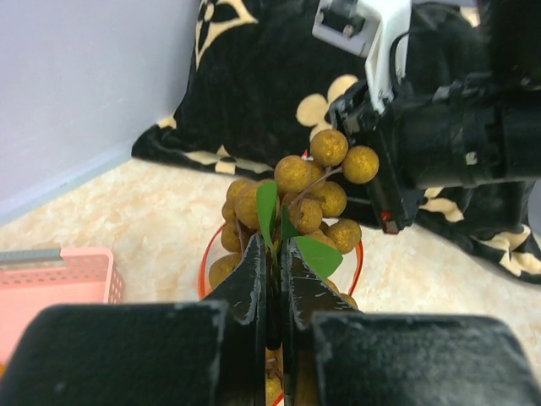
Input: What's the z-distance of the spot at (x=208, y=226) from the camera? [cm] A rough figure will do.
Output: Its depth is about 54cm.
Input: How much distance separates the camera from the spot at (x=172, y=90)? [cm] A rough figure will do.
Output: Maybe 62cm.
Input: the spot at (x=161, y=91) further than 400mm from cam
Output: yes
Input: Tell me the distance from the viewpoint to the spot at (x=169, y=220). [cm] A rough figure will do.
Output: It's 54cm away.
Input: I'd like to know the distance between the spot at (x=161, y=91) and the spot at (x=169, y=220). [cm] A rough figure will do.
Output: Estimated: 25cm.
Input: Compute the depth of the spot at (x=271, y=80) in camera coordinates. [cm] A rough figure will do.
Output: Its depth is about 48cm.
